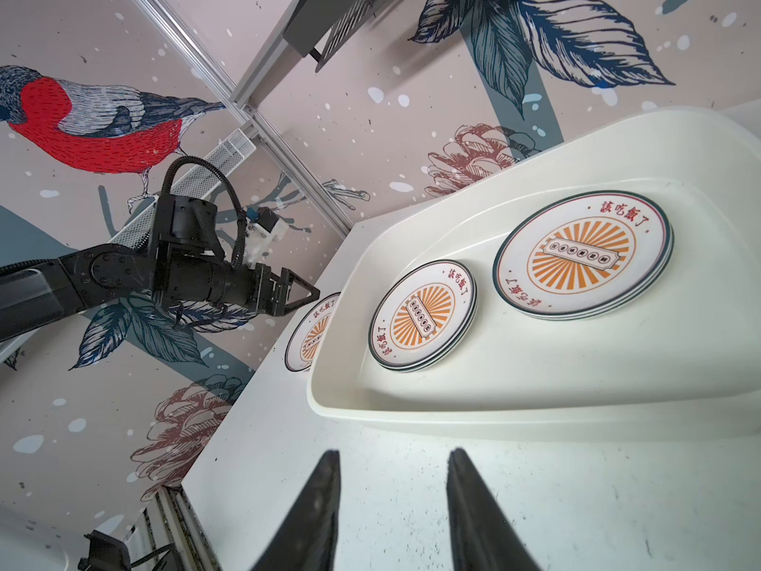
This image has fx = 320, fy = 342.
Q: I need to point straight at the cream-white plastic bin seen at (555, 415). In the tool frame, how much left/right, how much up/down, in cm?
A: You'd move 10.8 cm to the right and 8.1 cm down.
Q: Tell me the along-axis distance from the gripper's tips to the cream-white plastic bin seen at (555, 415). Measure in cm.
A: 8.8 cm forward.
